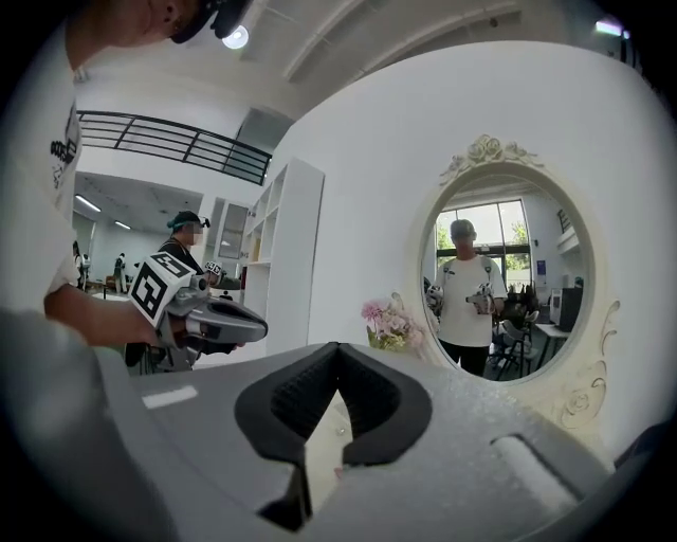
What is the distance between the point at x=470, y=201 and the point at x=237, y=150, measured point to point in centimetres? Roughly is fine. 401 cm
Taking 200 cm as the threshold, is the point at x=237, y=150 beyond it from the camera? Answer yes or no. yes
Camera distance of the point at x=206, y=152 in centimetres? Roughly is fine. 224 cm
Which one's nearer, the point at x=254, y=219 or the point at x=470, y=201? the point at x=470, y=201
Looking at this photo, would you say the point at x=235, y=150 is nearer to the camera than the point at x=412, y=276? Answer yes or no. no
